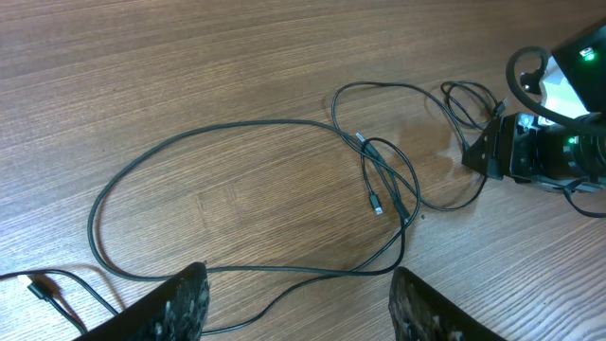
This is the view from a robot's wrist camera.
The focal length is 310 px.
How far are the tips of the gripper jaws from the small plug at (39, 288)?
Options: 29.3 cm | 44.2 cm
29.3 cm
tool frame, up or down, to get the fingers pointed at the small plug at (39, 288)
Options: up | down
down
